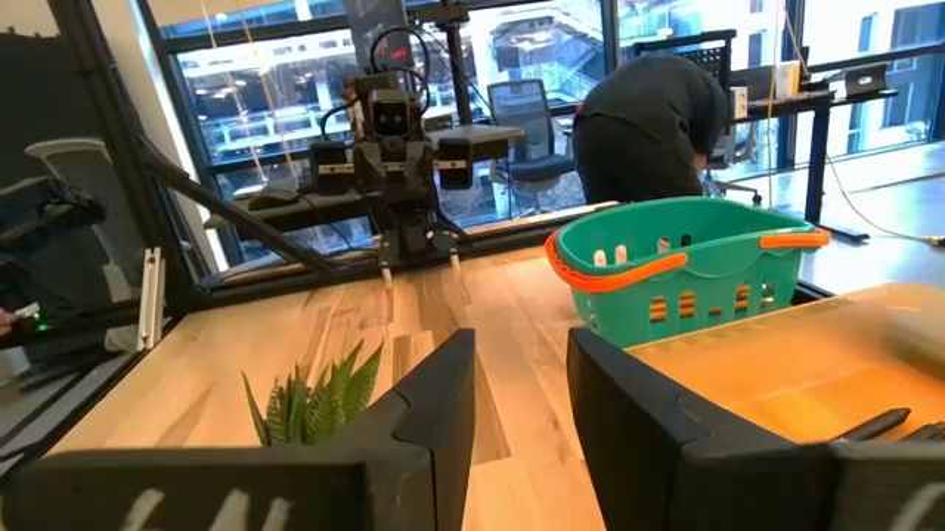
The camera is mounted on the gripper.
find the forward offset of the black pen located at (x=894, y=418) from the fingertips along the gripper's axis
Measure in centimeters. 16.4 centimeters
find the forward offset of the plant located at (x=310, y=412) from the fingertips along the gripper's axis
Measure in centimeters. 11.2 centimeters
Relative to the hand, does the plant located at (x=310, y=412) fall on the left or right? left
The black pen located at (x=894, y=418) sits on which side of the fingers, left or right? right
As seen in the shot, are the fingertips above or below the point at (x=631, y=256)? below
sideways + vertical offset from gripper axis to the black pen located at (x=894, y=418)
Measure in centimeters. right by 26.3 centimeters; down by 14.9 centimeters
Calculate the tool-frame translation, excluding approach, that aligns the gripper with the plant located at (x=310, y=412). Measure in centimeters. left by 10.1 centimeters; down by 10.4 centimeters
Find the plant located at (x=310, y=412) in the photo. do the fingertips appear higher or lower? higher
